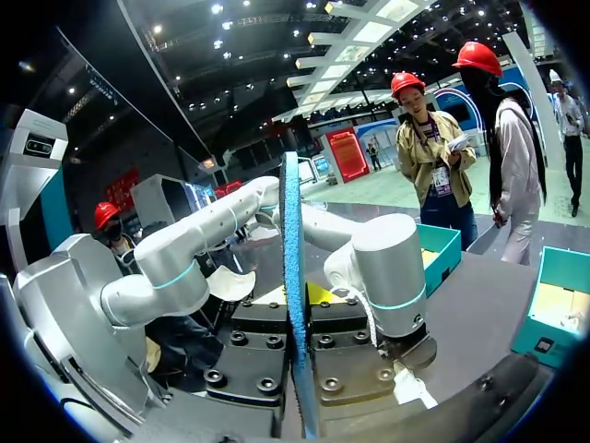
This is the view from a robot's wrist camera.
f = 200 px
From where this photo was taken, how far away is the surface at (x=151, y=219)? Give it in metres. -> 4.13 meters
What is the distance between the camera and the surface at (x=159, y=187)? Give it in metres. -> 4.18 meters
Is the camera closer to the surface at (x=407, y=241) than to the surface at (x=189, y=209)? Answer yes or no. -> yes
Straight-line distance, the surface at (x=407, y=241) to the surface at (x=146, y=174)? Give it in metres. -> 7.51 meters
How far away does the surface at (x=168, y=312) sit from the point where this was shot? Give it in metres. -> 0.31 meters
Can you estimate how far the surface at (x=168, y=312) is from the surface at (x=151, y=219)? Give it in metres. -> 5.27 meters
